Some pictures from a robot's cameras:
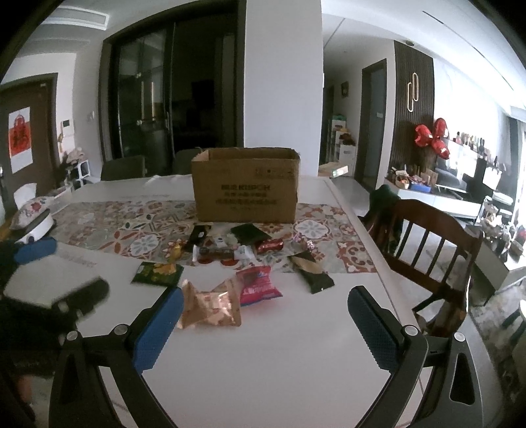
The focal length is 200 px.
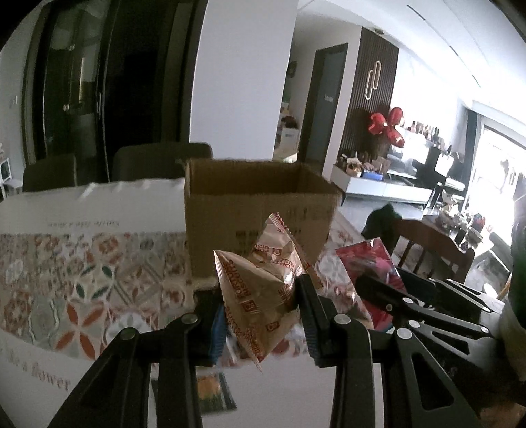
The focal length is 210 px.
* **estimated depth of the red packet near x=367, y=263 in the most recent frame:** 15.9 centimetres
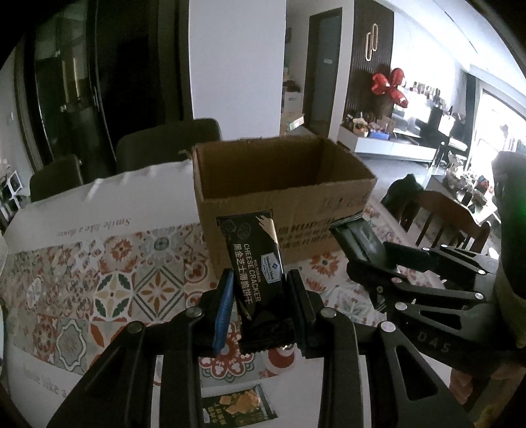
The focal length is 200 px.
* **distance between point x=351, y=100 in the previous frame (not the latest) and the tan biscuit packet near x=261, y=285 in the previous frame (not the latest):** 266.8 centimetres
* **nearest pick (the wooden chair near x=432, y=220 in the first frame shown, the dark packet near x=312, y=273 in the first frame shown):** The dark packet
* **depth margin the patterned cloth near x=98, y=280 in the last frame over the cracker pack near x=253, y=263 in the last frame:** 15.0 centimetres
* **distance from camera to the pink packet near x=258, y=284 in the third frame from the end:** 27.5 centimetres
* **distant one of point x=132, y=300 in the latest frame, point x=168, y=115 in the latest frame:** Point x=168, y=115 in the latest frame
